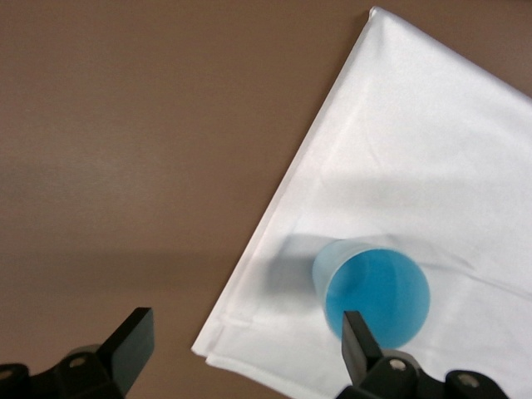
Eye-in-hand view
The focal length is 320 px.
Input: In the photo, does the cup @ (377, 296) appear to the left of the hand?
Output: No.
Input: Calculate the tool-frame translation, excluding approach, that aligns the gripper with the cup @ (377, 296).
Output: Right by 4.2 in; down by 1.2 in.
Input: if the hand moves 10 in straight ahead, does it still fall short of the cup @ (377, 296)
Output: No.
